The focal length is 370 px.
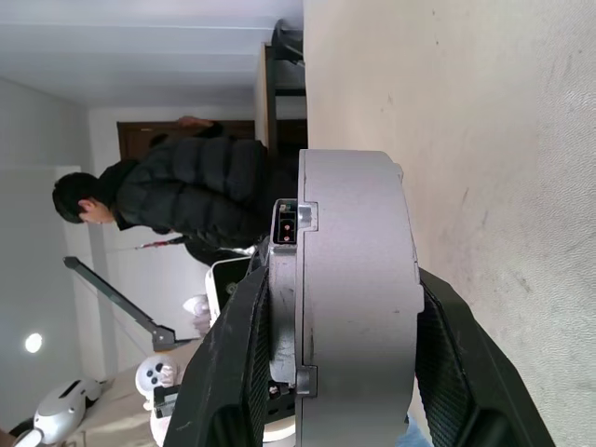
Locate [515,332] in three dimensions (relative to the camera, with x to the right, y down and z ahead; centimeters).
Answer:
(10.4, 5.2, 17.0)

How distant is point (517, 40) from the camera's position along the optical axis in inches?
6.26

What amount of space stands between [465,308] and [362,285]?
2.1cm

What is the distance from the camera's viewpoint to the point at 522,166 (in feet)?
0.526

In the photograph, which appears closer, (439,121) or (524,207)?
(524,207)

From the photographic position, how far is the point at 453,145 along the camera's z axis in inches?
8.29

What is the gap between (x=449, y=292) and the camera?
3.02 inches

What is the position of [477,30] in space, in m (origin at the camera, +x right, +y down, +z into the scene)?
(0.093, -0.097, 0.183)

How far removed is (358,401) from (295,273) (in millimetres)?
30

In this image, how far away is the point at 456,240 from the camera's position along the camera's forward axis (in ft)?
0.700

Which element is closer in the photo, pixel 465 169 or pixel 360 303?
pixel 360 303

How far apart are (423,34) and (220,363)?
0.244 metres

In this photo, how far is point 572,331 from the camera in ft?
0.456

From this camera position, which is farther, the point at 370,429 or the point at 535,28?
the point at 535,28

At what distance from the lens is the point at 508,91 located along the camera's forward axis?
16.5cm

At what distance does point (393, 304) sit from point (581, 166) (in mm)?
110

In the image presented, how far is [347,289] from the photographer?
7.5 centimetres

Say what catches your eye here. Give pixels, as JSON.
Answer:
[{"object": "black jacket", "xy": [178, 200]}]
